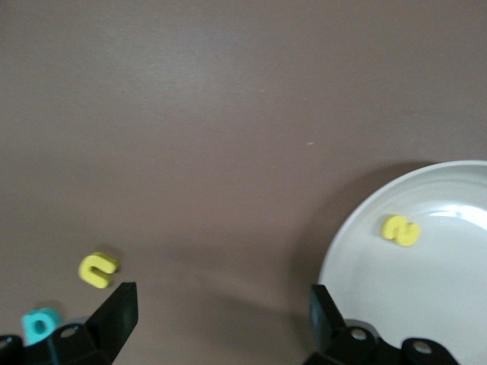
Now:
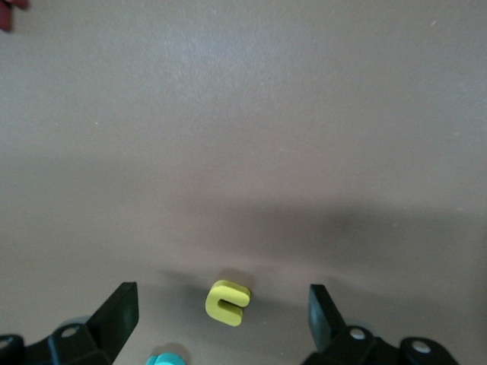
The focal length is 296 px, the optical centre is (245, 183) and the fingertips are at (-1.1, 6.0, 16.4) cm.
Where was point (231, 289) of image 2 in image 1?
[103, 259]
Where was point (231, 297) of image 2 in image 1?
[101, 265]
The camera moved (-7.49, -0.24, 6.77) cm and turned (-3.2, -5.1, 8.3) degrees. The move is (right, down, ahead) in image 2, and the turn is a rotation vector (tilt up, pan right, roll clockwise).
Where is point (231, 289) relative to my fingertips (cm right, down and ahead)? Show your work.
In image 1: (103, 259)
Lens distortion: small
Without the rotation = (103, 259) rotated by (3.2, 5.1, -8.3) degrees = (146, 256)
Disparity in x = 146 - 231 = -85 px
Pixels from centre = 146 - 245 = -99 px
Depth = (focal length * move right - pixels from centre * move ahead) / disparity = (296 * (-7.49) - (-99) * 6.77) / (-85) = (-2217.04 - (-670.23)) / (-85) = -1546.81 / (-85) = 18.2 cm
Right of the camera = (x - centre x) * depth / focal length = (231 - 245) * 18.2 / 296 = -0.9 cm
Down from the camera = (y - centre y) * depth / focal length = (289 - 183) * 18.2 / 296 = 6.5 cm
Offset = (right, down, depth) - fingertips = (-0.9, 6.5, 18.2) - (-1.1, 6.0, 16.4) = (0.2, 0.5, 1.8) cm
Would the fingertips close on that exact spot? no
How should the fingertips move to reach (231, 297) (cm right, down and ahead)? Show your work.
In image 1: (101, 265)
Lens distortion: small
Without the rotation = (101, 265) rotated by (3.2, 5.1, -8.3) degrees = (145, 262)
Disparity in x = 145 - 231 = -86 px
Pixels from centre = 145 - 245 = -100 px
Depth = (focal length * move right - pixels from centre * move ahead) / disparity = (296 * (-7.49) - (-100) * 6.77) / (-86) = (-2217.04 - (-677)) / (-86) = -1540.04 / (-86) = 17.9 cm
Right of the camera = (x - centre x) * depth / focal length = (231 - 245) * 17.9 / 296 = -0.8 cm
Down from the camera = (y - centre y) * depth / focal length = (297 - 183) * 17.9 / 296 = 6.9 cm
Offset = (right, down, depth) - fingertips = (-0.8, 6.9, 17.9) - (-1.1, 6.0, 16.4) = (0.3, 0.9, 1.5) cm
Would the fingertips close on that exact spot? maybe
